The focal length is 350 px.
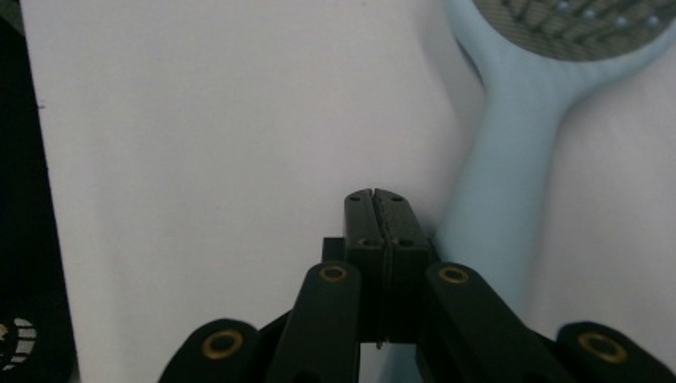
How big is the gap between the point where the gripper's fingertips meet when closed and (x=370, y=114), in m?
0.034

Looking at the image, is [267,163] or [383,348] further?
[267,163]

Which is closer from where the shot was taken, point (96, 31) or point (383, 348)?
point (383, 348)

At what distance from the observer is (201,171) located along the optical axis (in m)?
0.124

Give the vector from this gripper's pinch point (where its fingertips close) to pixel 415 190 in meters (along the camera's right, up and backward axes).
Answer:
(0.016, 0.007, -0.001)

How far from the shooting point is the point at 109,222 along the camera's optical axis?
0.125m

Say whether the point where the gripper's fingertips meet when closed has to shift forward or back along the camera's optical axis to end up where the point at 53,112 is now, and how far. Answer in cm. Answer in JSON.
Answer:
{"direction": "forward", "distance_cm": 2.3}

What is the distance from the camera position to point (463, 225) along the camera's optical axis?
0.279 ft

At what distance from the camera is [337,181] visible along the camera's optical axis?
11.7 centimetres

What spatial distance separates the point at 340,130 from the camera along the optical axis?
0.392 ft

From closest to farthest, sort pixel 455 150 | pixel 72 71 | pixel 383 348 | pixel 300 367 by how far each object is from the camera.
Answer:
pixel 300 367 < pixel 383 348 < pixel 455 150 < pixel 72 71

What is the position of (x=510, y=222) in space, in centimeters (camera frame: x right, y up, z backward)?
(4.1, -0.7, -8.2)

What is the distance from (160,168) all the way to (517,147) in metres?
0.116

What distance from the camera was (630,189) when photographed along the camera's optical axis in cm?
10.5

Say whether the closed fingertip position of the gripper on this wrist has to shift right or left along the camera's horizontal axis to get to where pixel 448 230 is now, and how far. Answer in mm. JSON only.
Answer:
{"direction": "right", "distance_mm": 19}

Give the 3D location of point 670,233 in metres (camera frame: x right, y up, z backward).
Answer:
(0.098, -0.012, -0.101)

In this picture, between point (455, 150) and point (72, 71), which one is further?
point (72, 71)

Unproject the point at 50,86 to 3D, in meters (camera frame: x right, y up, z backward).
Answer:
(-0.114, 0.042, -0.137)

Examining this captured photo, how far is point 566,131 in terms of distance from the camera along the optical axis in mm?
110

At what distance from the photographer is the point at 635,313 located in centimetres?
9.9

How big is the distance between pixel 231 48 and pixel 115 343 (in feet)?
0.369

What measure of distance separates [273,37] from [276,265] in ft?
0.273

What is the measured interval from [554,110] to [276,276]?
9.2cm

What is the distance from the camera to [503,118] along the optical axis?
3.34 inches

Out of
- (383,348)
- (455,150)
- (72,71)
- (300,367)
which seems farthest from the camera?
(72,71)

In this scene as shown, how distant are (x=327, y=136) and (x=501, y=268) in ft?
0.223

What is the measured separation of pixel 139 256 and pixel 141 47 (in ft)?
0.266
